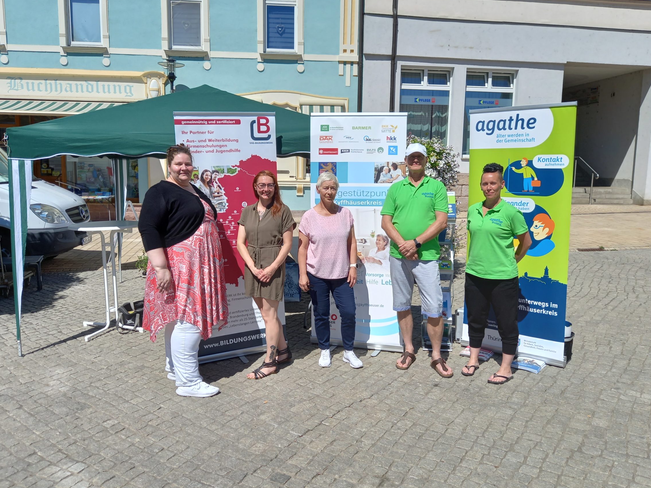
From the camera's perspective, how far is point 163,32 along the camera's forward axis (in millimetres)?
13434

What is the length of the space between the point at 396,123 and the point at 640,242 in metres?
8.70

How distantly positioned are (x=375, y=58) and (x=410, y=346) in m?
11.1

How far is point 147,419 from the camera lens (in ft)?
12.4

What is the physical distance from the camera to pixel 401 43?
14.0 metres

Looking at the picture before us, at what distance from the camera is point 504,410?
3.94 m

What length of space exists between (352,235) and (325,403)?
4.84 feet

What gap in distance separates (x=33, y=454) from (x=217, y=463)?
3.98 feet

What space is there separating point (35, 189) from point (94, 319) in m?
3.71

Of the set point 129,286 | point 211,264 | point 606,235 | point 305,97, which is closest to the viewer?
point 211,264

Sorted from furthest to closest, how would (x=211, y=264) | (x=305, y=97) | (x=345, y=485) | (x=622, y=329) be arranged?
(x=305, y=97) → (x=622, y=329) → (x=211, y=264) → (x=345, y=485)

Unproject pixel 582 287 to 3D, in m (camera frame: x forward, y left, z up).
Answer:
(7.68, -3.86, -0.65)

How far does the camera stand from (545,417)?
12.6 feet

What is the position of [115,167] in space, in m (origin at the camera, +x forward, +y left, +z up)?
(7.59, 3.16, 1.15)

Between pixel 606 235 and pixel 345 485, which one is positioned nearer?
pixel 345 485

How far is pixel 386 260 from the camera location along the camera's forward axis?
513 cm

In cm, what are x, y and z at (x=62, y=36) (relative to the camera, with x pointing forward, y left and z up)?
(1324, 692, 549)

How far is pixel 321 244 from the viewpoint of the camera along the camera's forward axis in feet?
14.6

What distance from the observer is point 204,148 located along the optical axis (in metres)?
4.67

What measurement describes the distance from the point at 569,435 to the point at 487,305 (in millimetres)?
1188

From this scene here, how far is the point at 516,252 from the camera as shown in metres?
4.35

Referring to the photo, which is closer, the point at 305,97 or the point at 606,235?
the point at 606,235

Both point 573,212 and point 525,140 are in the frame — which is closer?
point 525,140
